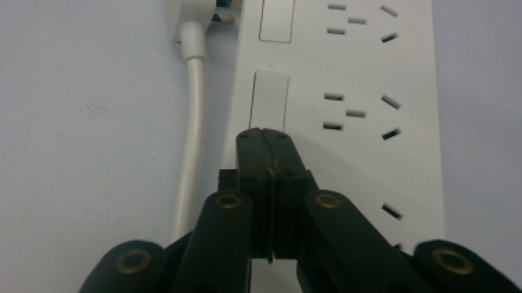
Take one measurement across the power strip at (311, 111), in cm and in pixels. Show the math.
Physical size ~ 8.4 cm
Edge pixels: (230, 111), (437, 111)
Apparent size = 437 - 230 = 207 px
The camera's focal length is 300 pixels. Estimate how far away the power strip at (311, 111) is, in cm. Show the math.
Depth = focal length * physical size / apparent size = 300 * 8.4 / 207 = 12.2 cm
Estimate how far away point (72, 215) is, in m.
0.136
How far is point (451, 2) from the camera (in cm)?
16.0
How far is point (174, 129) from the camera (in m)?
0.145
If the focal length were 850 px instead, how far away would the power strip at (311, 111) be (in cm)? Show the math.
Depth = focal length * physical size / apparent size = 850 * 8.4 / 207 = 34.5 cm
